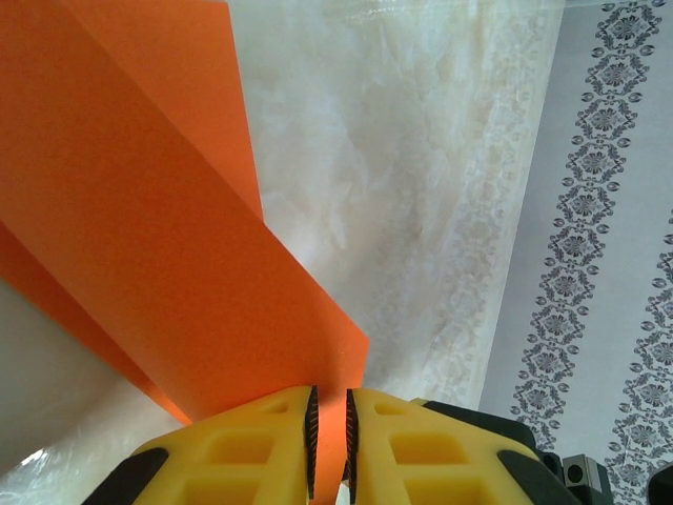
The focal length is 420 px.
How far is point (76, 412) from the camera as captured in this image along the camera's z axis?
8.3 centimetres

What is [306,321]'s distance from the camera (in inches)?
3.49

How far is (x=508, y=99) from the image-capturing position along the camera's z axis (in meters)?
0.35

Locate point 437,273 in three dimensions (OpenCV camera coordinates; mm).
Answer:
(73, 11, 279)

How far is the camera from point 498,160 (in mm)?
369

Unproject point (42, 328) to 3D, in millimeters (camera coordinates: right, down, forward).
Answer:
(-52, 13, 75)

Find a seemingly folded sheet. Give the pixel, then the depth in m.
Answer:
(137, 231), 0.072 m

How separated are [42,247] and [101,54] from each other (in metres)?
0.03

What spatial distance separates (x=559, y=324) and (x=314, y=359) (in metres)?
0.62

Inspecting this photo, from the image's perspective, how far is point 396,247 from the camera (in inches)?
8.24

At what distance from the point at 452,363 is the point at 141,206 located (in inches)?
14.00

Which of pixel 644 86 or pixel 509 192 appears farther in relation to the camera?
pixel 644 86

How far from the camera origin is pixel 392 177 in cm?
18.7

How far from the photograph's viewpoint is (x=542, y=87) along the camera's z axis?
48.9cm

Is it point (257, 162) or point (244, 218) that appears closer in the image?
point (244, 218)

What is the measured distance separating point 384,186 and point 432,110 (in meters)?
0.06

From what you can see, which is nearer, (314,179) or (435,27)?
(314,179)

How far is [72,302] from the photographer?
2.95 inches
